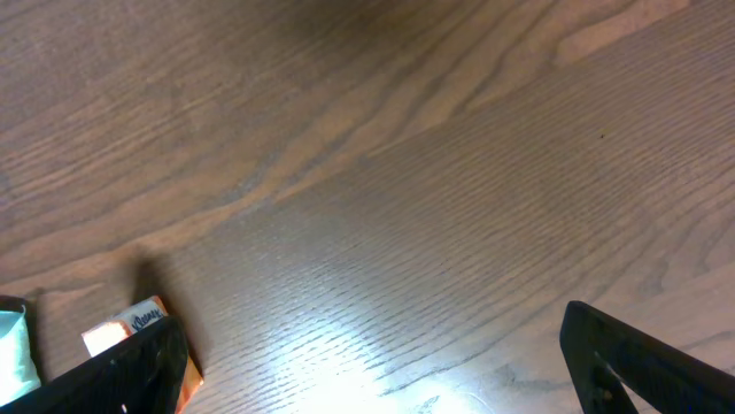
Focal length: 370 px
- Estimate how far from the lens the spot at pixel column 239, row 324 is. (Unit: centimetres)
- 27.3 centimetres.
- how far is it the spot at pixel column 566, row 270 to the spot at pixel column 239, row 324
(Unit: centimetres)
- Just about 24.2 centimetres.
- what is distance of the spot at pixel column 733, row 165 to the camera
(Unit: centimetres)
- Estimated at 26.3 centimetres.
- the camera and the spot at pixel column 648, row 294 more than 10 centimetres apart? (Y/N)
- Y
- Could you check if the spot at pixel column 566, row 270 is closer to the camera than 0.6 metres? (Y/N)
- Y
